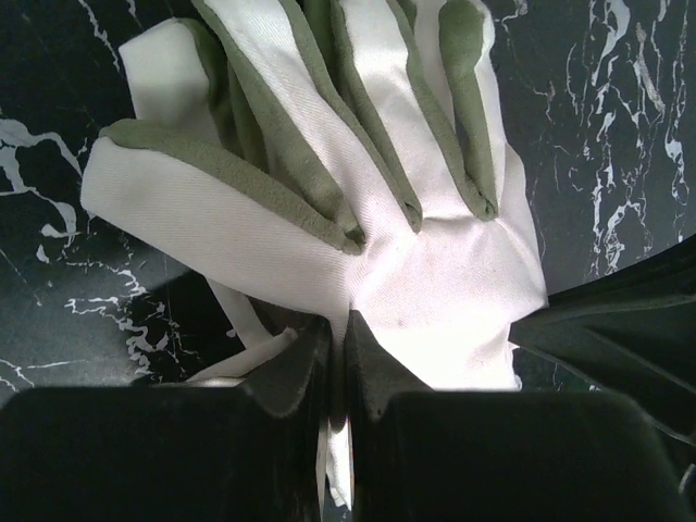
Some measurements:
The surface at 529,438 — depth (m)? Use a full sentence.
Looking through the camera, the surface at 529,438 is about 0.03m away.
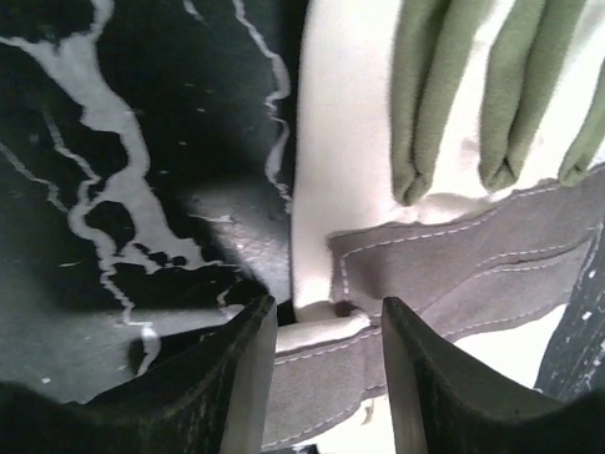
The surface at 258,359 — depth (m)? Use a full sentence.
Looking through the camera, the surface at 258,359 is about 0.11m away.
